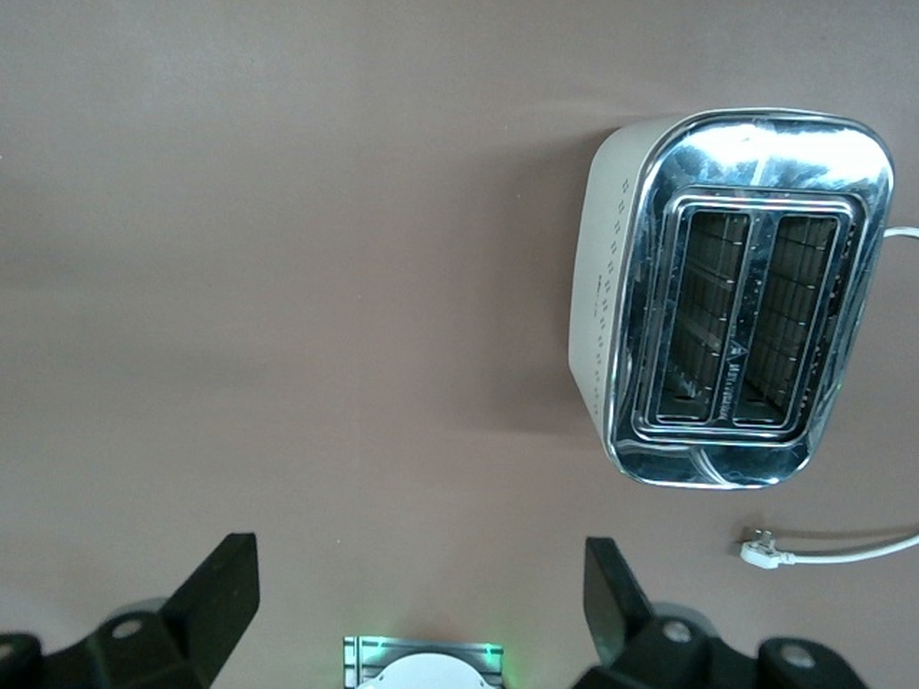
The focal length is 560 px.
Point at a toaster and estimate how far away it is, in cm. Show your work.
Location: (733, 236)
Edge pixels: (696, 485), (750, 110)
Size in pixels = sqrt((750 - 696)^2 + (485 - 110)^2) = 379 px
Physical size: about 24.1 cm
Distance from the camera = focal length * physical size / size in pixels = 560 * 24.1 / 379 = 35.6 cm
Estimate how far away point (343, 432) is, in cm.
57.8
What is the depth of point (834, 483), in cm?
58.8
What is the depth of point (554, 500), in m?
0.60
